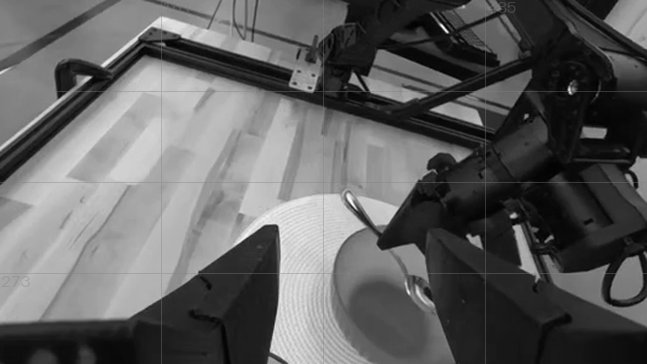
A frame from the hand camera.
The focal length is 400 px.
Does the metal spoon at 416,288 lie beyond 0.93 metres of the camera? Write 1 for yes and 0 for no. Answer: 0
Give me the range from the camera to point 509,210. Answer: approximately 0.350 metres
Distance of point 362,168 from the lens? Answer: approximately 0.666 metres
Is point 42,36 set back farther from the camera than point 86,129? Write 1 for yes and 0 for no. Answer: 1
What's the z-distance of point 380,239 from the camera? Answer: approximately 0.428 metres
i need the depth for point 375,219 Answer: approximately 0.582 metres
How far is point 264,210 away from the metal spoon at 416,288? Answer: approximately 0.224 metres
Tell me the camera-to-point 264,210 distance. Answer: approximately 0.542 metres
